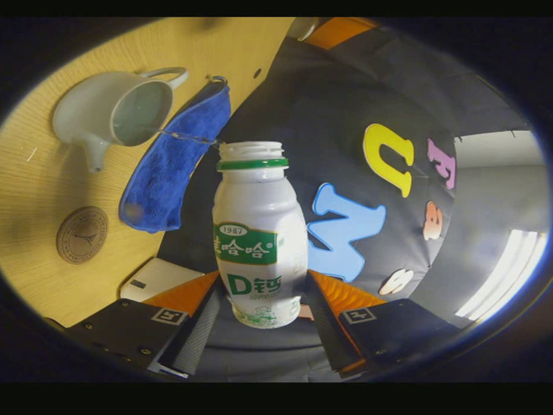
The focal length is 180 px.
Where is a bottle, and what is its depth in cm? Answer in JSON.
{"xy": [260, 227], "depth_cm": 9.3}
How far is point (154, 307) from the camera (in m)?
0.071
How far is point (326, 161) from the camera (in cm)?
53.2
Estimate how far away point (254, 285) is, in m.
0.107
